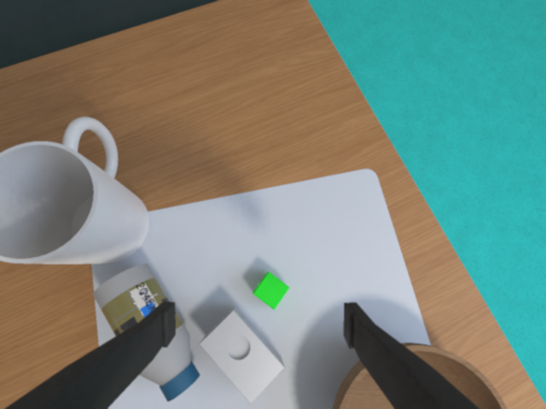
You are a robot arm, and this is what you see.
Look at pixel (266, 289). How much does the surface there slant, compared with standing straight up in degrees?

90 deg

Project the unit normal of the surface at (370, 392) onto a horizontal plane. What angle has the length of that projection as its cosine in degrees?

90 deg

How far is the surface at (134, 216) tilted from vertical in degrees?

2 deg

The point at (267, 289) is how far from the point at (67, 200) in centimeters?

20.3 centimeters

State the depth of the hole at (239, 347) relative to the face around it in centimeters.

0.3 centimeters

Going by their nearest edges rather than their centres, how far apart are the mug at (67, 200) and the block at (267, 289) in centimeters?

11.8 centimeters

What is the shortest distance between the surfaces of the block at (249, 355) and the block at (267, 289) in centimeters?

2.0 centimeters

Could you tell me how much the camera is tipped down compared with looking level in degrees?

76 deg

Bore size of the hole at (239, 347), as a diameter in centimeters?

1.9 centimeters

